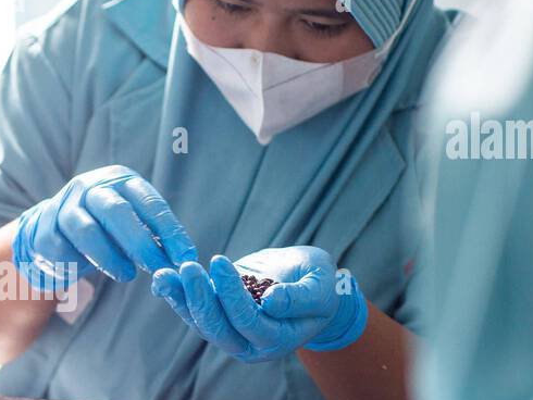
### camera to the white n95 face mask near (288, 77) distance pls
roughly 5.2 feet

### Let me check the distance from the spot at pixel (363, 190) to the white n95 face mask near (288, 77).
roughly 0.4 feet

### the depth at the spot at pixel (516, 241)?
roughly 3.0 feet

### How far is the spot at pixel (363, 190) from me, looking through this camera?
roughly 5.3 feet

